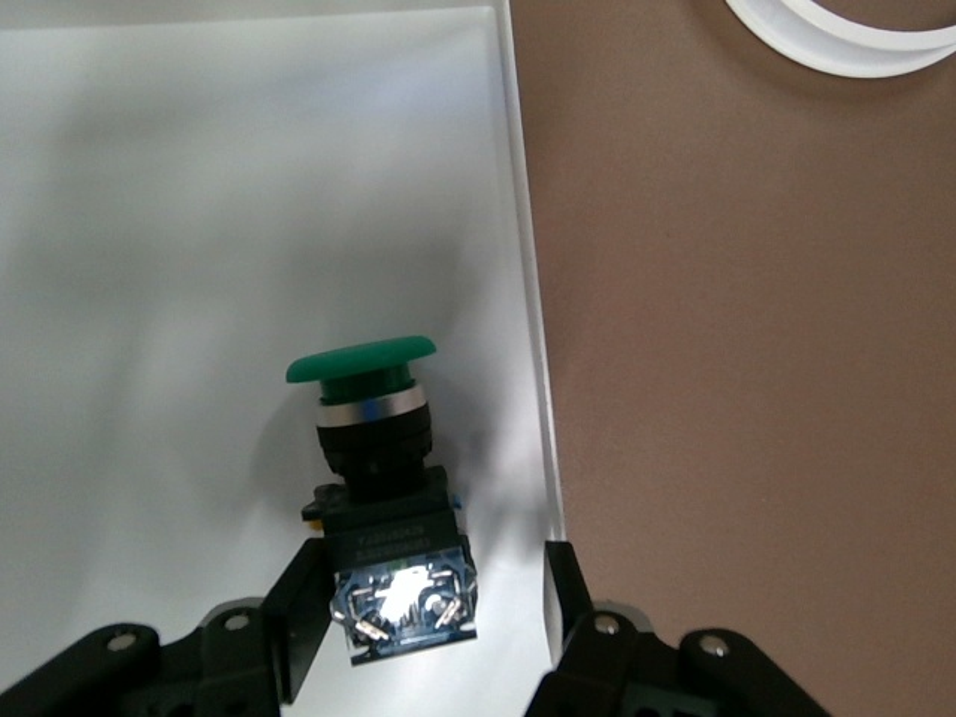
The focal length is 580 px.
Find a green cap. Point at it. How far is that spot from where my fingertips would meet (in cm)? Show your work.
Where the fingertips would meet: pixel (443, 571), depth ≈ 16.4 cm
Green cap: pixel (360, 372), depth ≈ 14.9 cm
Ahead = object depth − fingertip depth = 14.9 − 16.4 = -1.5 cm
Right of the fingertips ≈ -2.0 cm
Down from the fingertips ≈ -5.7 cm
Total distance = √(ahead² + right² + down²) = √((-1.5)² + (-2.0)² + (-5.7)²) = 6.2 cm
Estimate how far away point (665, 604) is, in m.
0.258
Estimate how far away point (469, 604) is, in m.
0.151
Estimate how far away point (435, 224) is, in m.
0.181
